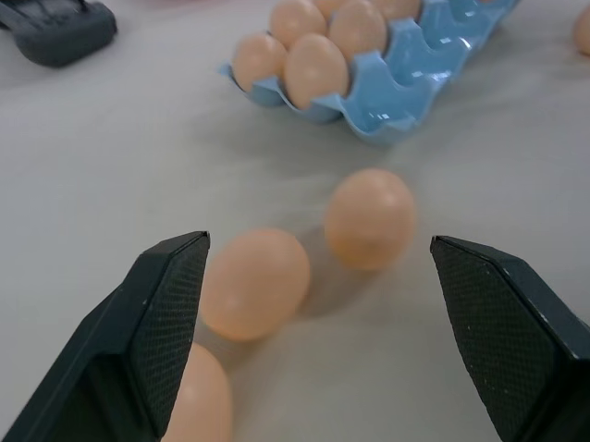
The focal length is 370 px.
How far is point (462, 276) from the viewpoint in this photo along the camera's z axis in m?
0.09

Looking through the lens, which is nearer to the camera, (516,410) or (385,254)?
(516,410)

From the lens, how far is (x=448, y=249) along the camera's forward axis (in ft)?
0.31

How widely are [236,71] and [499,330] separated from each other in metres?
0.23

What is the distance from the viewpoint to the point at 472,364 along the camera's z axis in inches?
3.12

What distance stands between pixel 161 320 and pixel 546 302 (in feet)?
0.23

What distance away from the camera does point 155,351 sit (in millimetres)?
65

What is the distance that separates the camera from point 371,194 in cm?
15.0

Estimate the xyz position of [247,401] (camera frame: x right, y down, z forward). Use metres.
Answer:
(-0.018, 0.067, 0.133)

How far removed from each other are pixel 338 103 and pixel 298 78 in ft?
0.13

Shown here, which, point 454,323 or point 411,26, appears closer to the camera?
point 454,323

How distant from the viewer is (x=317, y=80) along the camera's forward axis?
228 mm

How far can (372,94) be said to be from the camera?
221 millimetres

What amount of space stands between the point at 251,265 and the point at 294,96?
141mm

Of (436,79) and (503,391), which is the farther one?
(436,79)

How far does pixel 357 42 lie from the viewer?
24.6cm

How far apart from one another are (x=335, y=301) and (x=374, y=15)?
20.2cm

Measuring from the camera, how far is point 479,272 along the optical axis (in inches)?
3.09

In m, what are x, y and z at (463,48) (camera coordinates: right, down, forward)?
(0.111, -0.113, 0.237)

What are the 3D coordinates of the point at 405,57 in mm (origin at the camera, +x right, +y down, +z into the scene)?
(73, -108, 240)

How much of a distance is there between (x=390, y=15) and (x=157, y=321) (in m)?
0.28

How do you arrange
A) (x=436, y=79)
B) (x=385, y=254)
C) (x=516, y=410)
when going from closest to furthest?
1. (x=516, y=410)
2. (x=385, y=254)
3. (x=436, y=79)

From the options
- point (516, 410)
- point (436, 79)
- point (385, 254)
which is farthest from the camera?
point (436, 79)
